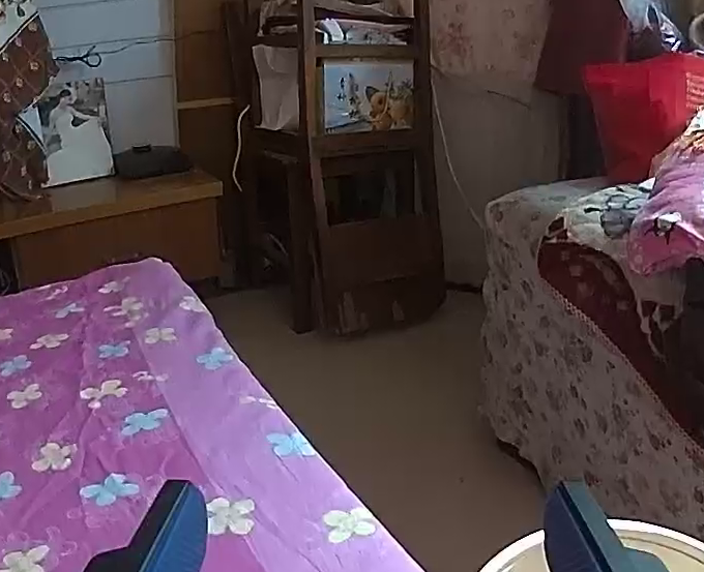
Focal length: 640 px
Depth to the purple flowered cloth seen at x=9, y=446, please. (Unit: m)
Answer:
about 0.47 m
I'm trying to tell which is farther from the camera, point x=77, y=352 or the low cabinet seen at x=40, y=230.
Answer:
the low cabinet seen at x=40, y=230
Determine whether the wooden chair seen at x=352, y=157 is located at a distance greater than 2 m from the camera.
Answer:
no
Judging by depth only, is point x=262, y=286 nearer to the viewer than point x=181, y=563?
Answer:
no
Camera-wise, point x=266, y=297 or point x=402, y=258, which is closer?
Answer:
point x=402, y=258
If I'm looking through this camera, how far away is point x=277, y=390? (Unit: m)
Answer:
about 1.40 m
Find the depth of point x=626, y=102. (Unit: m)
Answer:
about 1.01 m
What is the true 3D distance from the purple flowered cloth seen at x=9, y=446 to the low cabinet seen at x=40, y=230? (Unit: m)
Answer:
about 1.06 m
